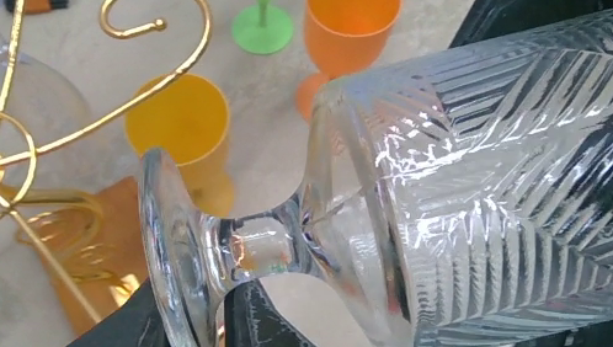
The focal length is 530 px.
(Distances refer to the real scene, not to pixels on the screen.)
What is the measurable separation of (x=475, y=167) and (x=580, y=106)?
0.02 metres

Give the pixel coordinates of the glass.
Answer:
[508, 170]

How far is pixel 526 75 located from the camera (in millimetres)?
103

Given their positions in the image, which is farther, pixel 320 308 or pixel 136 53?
pixel 136 53

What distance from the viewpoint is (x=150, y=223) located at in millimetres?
97

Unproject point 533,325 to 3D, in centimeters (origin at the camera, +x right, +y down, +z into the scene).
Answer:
(4.3, 2.9, 10.7)

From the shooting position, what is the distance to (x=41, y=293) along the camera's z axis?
0.49 metres

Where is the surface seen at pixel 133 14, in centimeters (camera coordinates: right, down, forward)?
(-21.6, -19.9, 64.0)

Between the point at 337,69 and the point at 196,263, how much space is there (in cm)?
41.9

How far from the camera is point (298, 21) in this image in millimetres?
659

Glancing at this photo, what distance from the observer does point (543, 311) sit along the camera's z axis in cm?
10.4

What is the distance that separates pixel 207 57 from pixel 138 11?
0.369 ft

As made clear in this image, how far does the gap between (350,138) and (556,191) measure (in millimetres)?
37

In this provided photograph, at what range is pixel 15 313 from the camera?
48.1 centimetres

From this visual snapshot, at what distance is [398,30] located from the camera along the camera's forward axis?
666 mm

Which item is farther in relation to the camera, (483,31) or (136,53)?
(136,53)

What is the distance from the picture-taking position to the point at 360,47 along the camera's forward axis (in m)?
0.47

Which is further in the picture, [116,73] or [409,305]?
[116,73]
